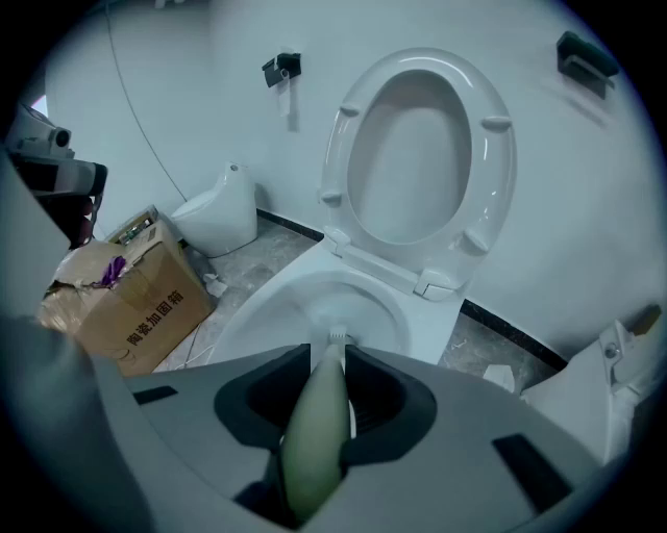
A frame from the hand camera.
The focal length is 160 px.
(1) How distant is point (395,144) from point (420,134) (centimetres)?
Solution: 5.2 cm
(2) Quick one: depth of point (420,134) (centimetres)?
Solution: 21.4 cm
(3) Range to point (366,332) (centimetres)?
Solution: 43.6 cm
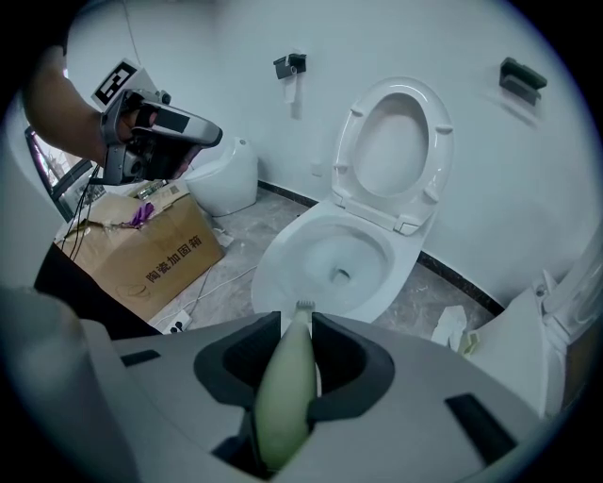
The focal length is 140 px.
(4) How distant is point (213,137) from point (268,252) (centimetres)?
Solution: 27.9 cm
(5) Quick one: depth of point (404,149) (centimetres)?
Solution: 32.5 cm
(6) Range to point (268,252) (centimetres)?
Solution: 36.4 cm
